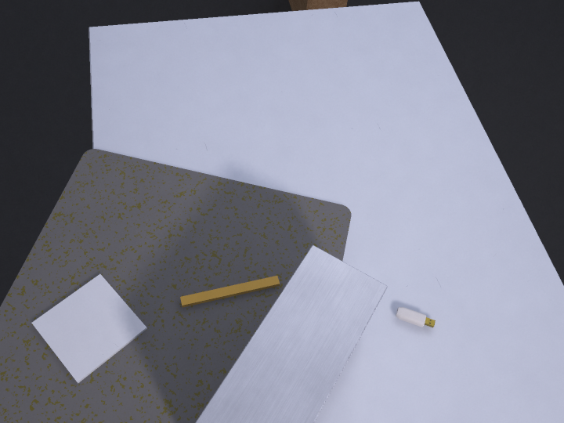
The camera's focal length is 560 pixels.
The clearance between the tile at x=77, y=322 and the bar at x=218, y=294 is 5 cm.
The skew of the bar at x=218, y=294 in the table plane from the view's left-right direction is 15°.
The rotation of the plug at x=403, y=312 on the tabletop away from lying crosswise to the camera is 20°.
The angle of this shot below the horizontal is 57°.
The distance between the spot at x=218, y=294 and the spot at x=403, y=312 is 22 cm.
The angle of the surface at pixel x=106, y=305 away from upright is 90°.
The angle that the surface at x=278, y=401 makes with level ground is 0°.
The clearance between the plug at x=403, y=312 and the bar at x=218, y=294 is 15 cm.
